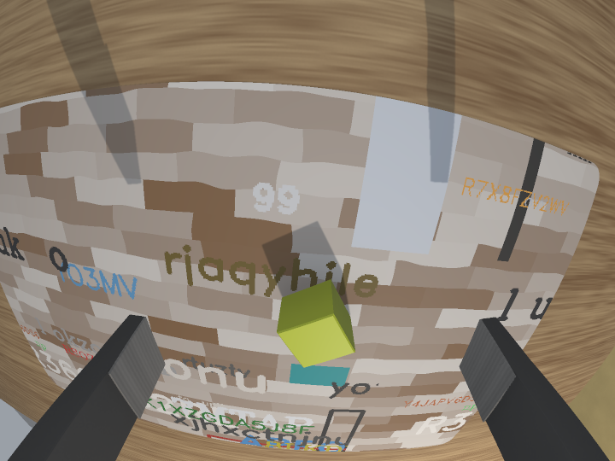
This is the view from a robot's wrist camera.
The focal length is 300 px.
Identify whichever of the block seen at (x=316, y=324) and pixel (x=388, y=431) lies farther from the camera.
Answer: Pixel (x=388, y=431)
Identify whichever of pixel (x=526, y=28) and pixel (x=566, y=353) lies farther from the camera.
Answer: Pixel (x=566, y=353)
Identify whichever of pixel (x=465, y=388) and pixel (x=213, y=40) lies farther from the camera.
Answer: Pixel (x=465, y=388)
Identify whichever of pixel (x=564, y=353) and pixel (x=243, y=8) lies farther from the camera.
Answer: Pixel (x=564, y=353)
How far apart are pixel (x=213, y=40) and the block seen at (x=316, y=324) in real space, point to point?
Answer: 11.5 centimeters
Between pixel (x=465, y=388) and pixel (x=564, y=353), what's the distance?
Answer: 9.5 centimeters
